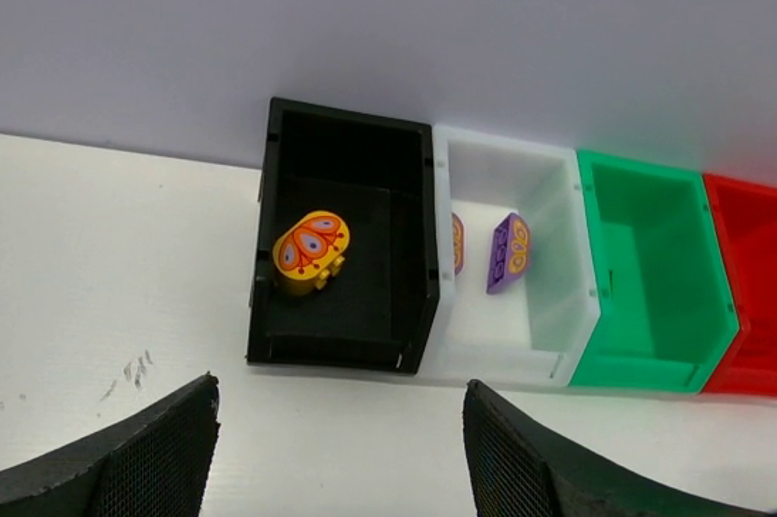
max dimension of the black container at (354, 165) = 0.18m
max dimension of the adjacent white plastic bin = 0.19m
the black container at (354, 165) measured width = 0.12m
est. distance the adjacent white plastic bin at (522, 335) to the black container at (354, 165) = 0.20m
